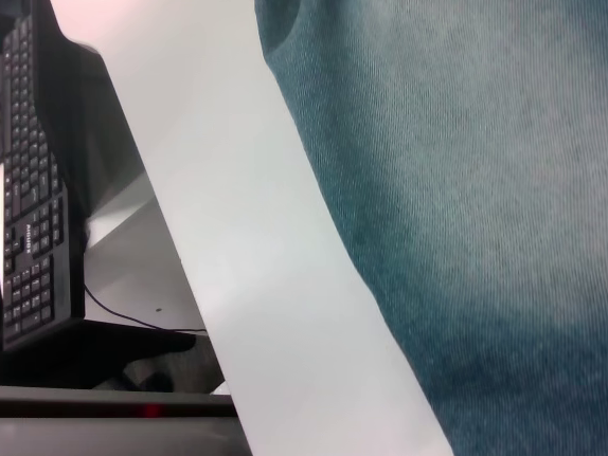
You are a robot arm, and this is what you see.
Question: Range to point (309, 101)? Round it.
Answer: 29 centimeters

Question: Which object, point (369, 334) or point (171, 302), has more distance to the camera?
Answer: point (171, 302)

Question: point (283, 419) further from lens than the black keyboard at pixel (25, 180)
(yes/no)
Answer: no

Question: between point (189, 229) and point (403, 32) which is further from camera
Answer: point (189, 229)

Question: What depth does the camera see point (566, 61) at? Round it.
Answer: 23 centimeters

